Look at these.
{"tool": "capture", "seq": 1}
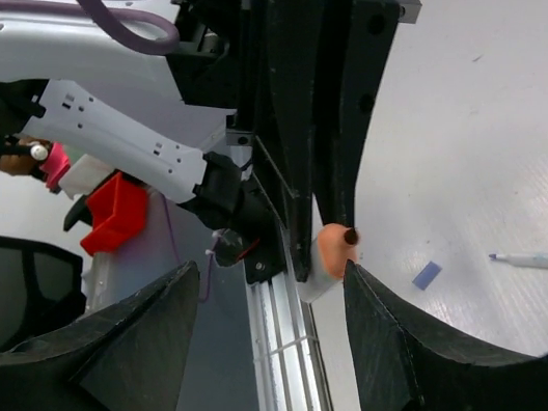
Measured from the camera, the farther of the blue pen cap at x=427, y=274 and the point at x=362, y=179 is the point at x=362, y=179.
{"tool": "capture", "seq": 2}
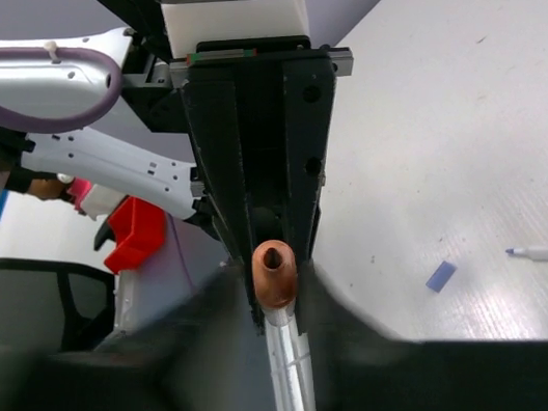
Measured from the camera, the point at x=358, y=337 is 0.080 meters away.
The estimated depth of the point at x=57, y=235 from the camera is 2.588 meters.
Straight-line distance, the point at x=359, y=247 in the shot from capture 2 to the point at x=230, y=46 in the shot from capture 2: 0.359 meters.
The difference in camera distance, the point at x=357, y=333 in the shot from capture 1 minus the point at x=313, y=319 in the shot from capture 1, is -0.388 meters.
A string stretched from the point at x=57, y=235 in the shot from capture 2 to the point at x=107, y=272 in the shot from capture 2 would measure 1.190 meters.
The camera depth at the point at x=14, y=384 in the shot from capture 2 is 0.033 meters.
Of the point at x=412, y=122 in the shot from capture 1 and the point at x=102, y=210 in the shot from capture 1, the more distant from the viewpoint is the point at x=102, y=210 in the shot from capture 1.
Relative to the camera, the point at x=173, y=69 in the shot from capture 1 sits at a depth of 0.299 meters.
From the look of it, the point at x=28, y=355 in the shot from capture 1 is 0.066 meters from the camera.
